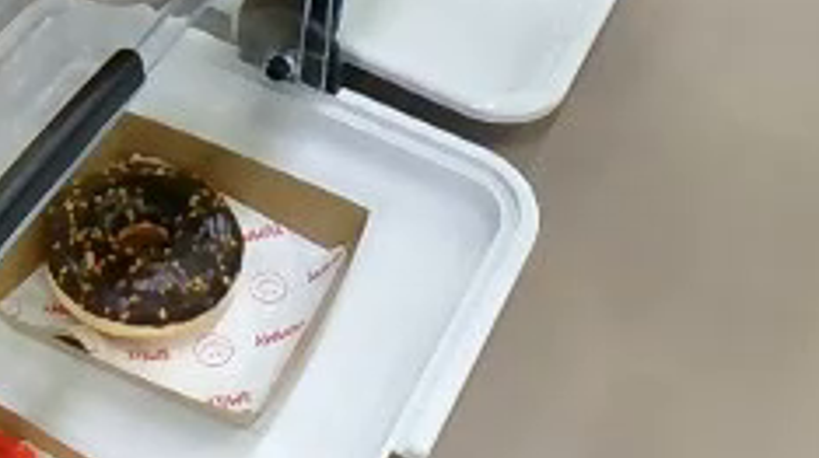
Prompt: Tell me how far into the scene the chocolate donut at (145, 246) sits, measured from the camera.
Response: That's 57.1 cm.

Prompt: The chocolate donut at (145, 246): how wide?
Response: About 9.4 cm.

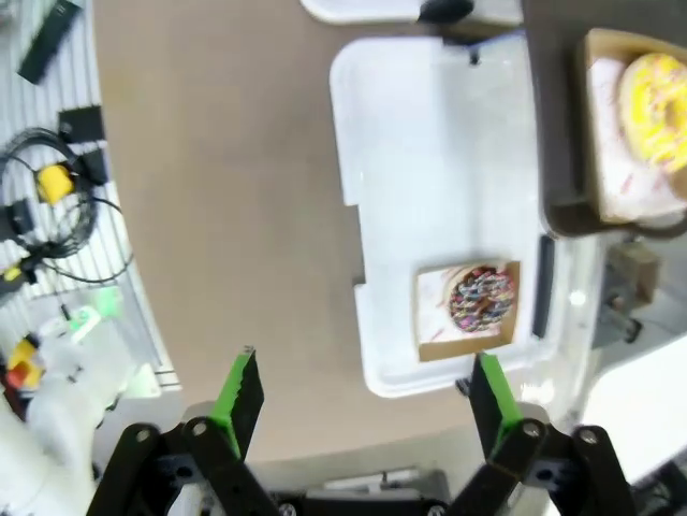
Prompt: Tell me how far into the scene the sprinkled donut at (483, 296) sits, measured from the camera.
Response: That's 46.2 cm.

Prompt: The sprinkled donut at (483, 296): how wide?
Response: About 9.0 cm.

